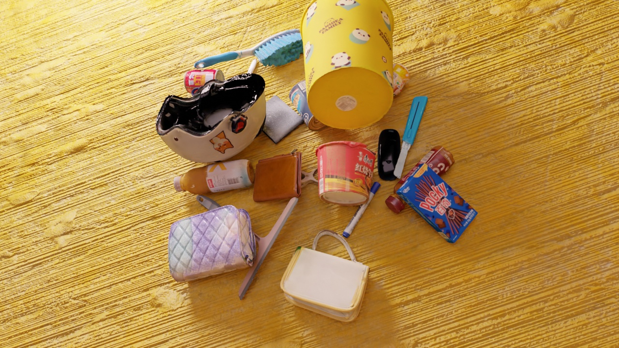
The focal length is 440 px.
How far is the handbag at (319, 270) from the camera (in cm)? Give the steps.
Opposite edges: (289, 263), (365, 289)
Actual size across the line of sight ≈ 16.8 cm
Size in pixels = √((365 − 289)² + (289 − 263)²) = 80 px
Distance from the camera = focal length × actual size / size in pixels = 440 × 16.8 / 80 = 92.4 cm
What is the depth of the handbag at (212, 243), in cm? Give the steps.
Opposite edges: (168, 258), (255, 237)
Actual size across the line of sight ≈ 19.4 cm
Size in pixels = √((255 − 168)² + (258 − 237)²) = 89 px
Distance from the camera = focal length × actual size / size in pixels = 440 × 19.4 / 89 = 95.9 cm
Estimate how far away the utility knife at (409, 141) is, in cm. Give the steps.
Opposite edges: (421, 96), (397, 178)
Actual size across the line of sight ≈ 19.9 cm
Size in pixels = √((421 − 397)² + (178 − 96)²) = 85 px
Distance from the camera = focal length × actual size / size in pixels = 440 × 19.9 / 85 = 103.0 cm
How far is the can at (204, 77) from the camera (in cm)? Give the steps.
Opposite edges: (185, 87), (221, 70)
Actual size across the line of sight ≈ 10.8 cm
Size in pixels = √((221 − 185)² + (87 − 70)²) = 40 px
Distance from the camera = focal length × actual size / size in pixels = 440 × 10.8 / 40 = 118.8 cm
